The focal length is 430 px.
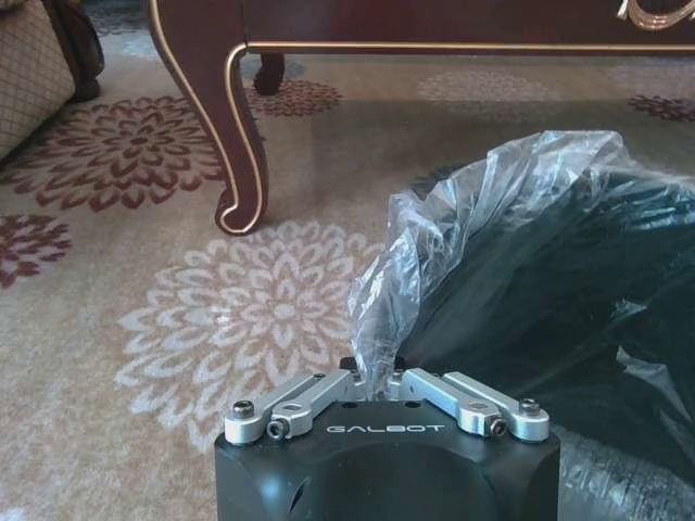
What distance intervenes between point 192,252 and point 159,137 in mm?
471

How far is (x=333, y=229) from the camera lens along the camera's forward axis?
0.776 metres

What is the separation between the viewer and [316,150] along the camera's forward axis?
1005 mm

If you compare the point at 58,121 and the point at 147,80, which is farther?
the point at 147,80

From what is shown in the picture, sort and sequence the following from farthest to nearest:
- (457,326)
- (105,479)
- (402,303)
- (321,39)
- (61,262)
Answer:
(61,262) > (321,39) > (105,479) > (457,326) > (402,303)

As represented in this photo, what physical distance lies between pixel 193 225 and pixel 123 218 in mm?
135

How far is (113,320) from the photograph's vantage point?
0.598 metres

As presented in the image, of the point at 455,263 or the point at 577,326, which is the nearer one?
the point at 455,263

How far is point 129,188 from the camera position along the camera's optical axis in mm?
856

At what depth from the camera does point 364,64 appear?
1512 mm

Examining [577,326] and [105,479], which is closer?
[577,326]

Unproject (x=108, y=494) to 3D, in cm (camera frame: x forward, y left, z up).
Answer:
(42.8, 24.4, -23.0)

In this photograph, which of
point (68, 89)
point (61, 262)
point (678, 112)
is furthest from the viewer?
point (678, 112)

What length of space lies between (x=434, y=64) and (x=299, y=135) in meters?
0.760

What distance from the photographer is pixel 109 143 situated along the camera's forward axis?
3.271ft

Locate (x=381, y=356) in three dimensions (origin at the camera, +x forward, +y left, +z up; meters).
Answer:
(0.172, -0.013, -0.036)

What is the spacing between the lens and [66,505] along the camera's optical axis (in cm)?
42.0

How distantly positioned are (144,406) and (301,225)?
399mm

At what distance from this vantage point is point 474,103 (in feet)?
4.122

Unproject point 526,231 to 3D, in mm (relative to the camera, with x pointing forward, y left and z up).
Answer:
(193, -80, 16)

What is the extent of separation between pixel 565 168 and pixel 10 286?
0.763m

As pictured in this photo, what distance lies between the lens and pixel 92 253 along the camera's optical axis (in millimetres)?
705

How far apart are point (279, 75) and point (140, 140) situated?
0.464 meters
